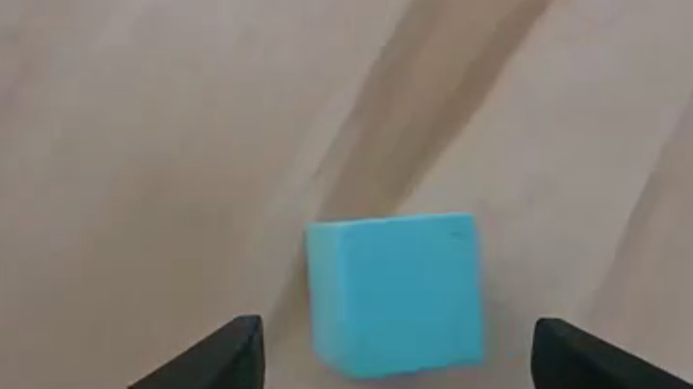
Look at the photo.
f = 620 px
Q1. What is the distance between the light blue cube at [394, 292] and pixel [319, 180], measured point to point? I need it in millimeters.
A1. 37

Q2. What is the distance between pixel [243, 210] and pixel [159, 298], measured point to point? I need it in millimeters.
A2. 27

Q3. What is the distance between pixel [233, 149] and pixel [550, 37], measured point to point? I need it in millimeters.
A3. 88

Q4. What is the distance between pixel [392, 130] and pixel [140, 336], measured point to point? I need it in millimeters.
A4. 75

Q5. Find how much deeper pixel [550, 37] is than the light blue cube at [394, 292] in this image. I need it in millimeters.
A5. 42

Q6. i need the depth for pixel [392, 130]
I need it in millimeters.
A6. 152

